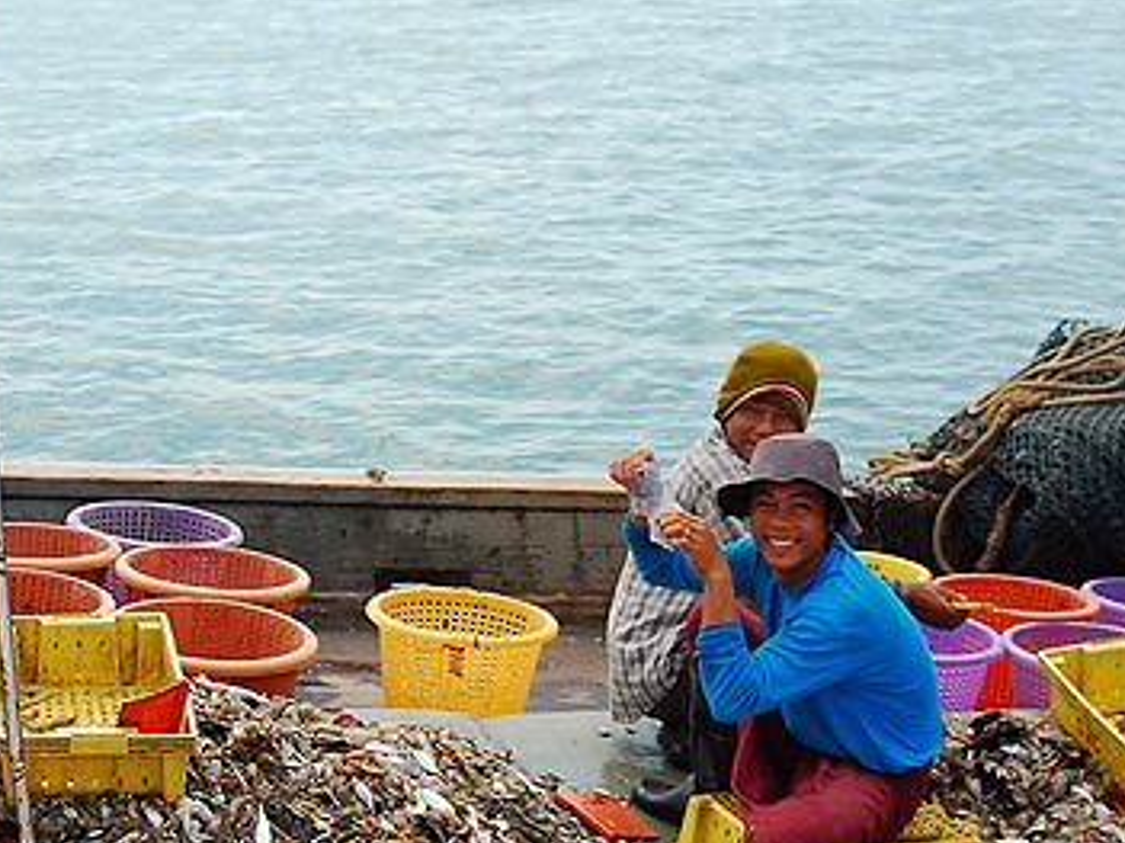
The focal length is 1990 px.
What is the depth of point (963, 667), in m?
6.45
